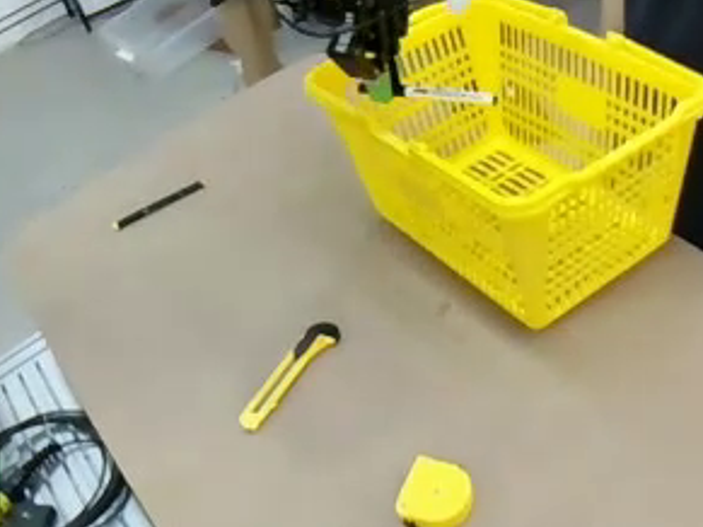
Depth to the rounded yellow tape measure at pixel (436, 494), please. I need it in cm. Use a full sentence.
Measured from the camera, the rounded yellow tape measure at pixel (436, 494) is 69.3 cm away.

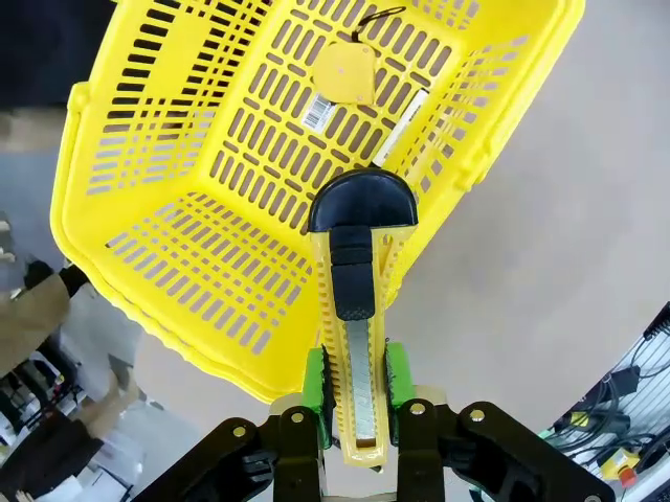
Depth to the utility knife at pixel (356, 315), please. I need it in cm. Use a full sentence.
Measured from the camera, the utility knife at pixel (356, 315) is 12.4 cm away.

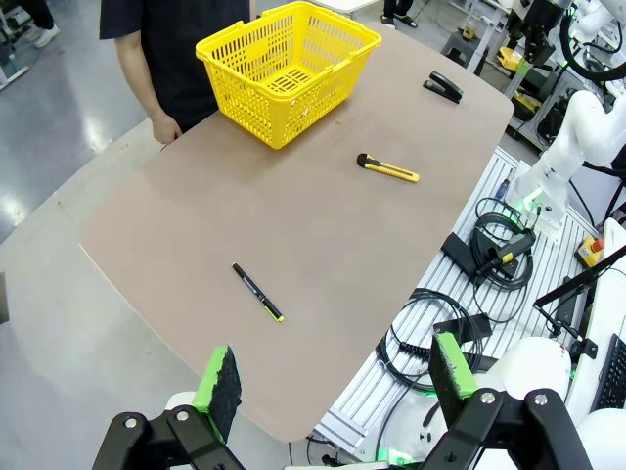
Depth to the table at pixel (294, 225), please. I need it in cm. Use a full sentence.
Measured from the camera, the table at pixel (294, 225) is 67.9 cm away.

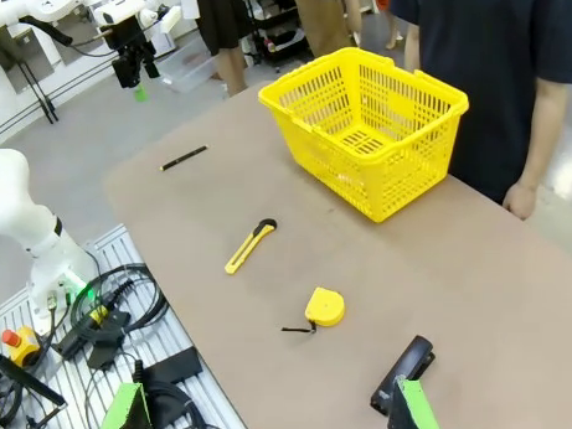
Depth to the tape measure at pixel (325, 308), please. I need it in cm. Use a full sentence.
Measured from the camera, the tape measure at pixel (325, 308) is 70.0 cm away.

